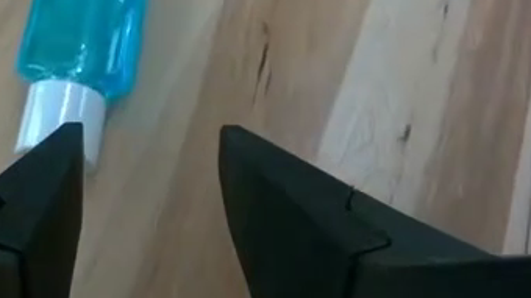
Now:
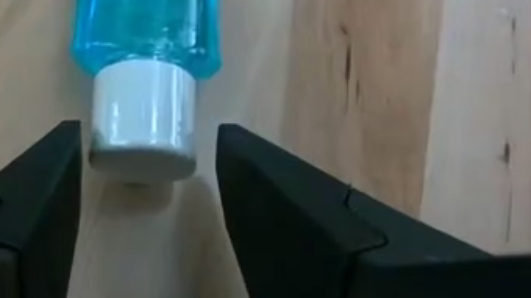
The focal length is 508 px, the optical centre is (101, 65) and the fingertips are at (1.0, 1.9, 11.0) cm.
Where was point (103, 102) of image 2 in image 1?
[29, 117]
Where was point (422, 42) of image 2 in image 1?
[342, 34]
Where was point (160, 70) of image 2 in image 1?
[71, 91]
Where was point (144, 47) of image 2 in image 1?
[63, 70]
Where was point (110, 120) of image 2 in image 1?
[29, 132]
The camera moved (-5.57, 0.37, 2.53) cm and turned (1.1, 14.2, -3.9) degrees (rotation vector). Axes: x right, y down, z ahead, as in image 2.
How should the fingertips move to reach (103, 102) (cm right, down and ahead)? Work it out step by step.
Match in image 1: (29, 117)
Lens distortion: small
Without the rotation = (29, 117) rotated by (-1.1, -14.2, 3.9) degrees = (-111, 121)
Disparity in x = -111 - 103 = -214 px
Pixels from centre = -111 - 101 = -212 px
Depth = (focal length · move right - pixels from centre · move ahead) / disparity = (508 · (-5.57) - (-212) · 2.53) / (-214) = (-2829.56 - (-536.36)) / (-214) = -2293.2 / (-214) = 10.7 cm
Right of the camera = (x - centre x) · depth / focal length = (103 - 101) · 10.7 / 508 = 0.0 cm
Down from the camera = (y - centre y) · depth / focal length = (102 - 65) · 10.7 / 508 = 0.8 cm
Offset = (right, down, depth) - fingertips = (0.0, 0.8, 10.7) - (1.0, 1.9, 11.0) = (-1.0, -1.1, -0.3) cm
Between the fingers? maybe
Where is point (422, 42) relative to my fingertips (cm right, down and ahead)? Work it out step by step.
Match in image 1: (342, 34)
Lens distortion: small
Without the rotation = (342, 34) rotated by (-1.1, -14.2, 3.9) degrees = (202, 57)
Disparity in x = 202 - 422 = -220 px
Pixels from centre = 202 - 101 = 101 px
Depth = (focal length · move right - pixels from centre · move ahead) / disparity = (508 · (-5.57) - 101 · 2.53) / (-220) = (-2829.56 - 255.53) / (-220) = -3085.09 / (-220) = 14.0 cm
Right of the camera ≈ 9.0 cm
Down from the camera ≈ -0.6 cm
Offset = (right, down, depth) - fingertips = (9.0, -0.6, 14.0) - (1.0, 1.9, 11.0) = (8.0, -2.5, 3.0) cm
Between the fingers? no
